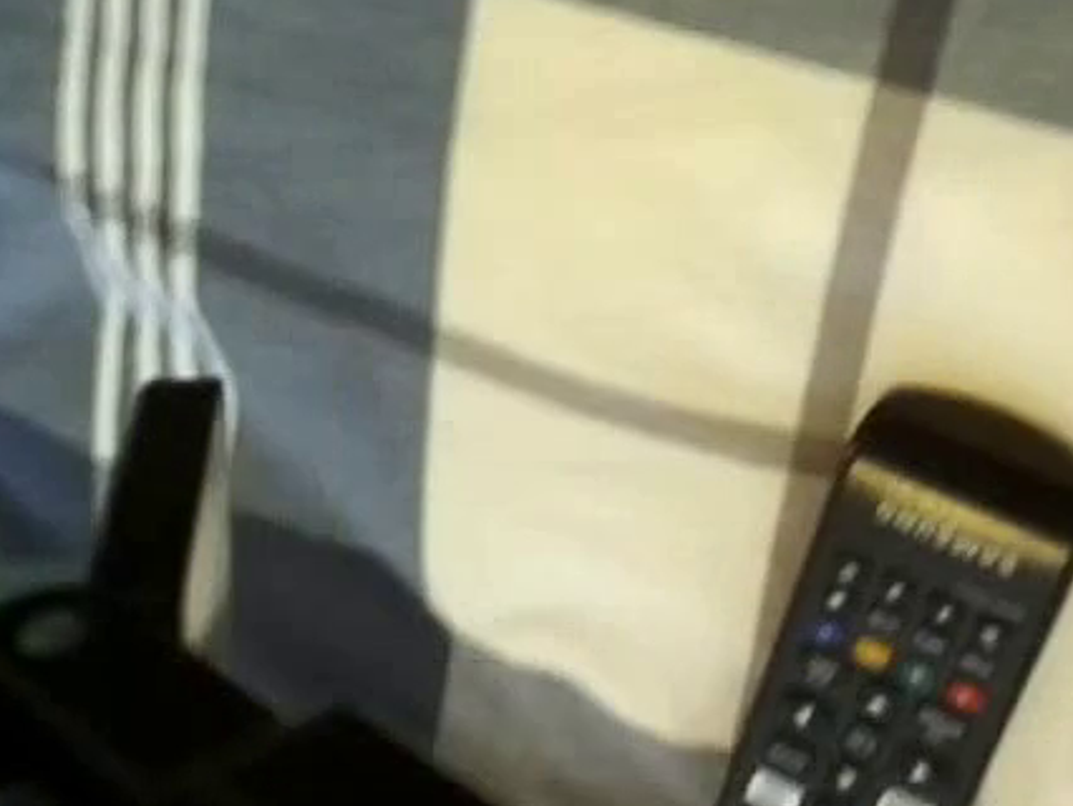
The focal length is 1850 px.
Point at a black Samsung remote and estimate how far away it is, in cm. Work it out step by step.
Position in the image: (948, 542)
Endpoints: (792, 599), (1019, 695)
Span in the image = sqrt((1019 - 792)^2 + (695 - 599)^2) = 246 px
Physical span ≈ 4.4 cm
Depth = focal length * physical span / span in the image = 1850 * 4.4 / 246 = 33.1 cm
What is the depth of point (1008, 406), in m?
0.33
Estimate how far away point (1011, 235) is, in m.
0.31
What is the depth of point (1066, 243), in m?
0.31
